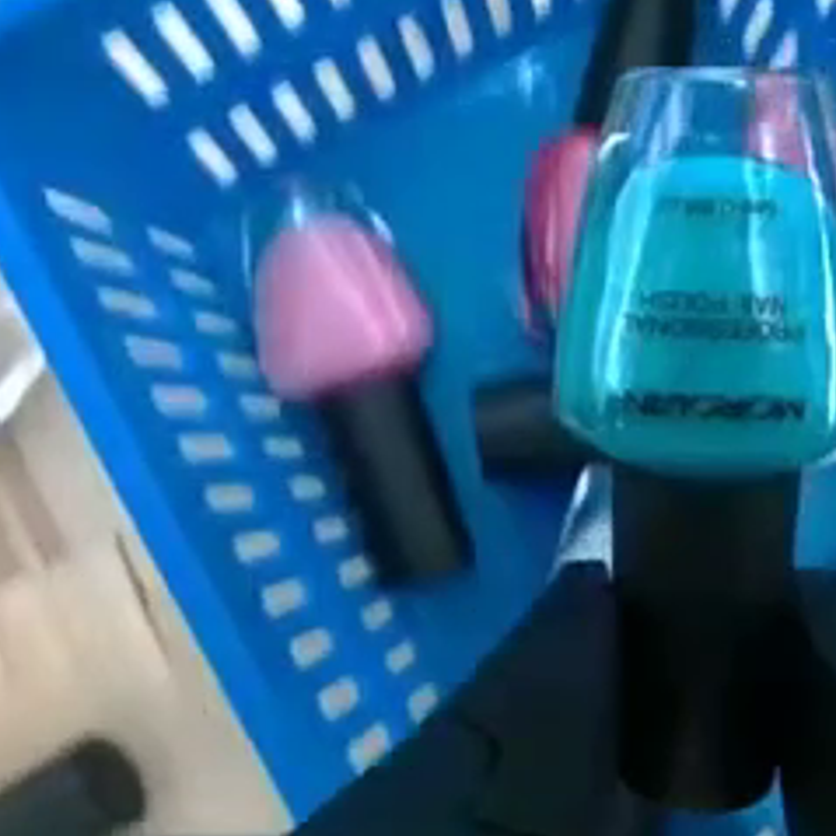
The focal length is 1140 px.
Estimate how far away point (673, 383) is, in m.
0.082
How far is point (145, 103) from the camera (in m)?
0.149
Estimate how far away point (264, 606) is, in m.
0.130
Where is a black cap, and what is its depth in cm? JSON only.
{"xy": [645, 36], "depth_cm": 16.8}
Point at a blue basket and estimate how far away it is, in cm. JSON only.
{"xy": [327, 19], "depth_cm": 15.3}
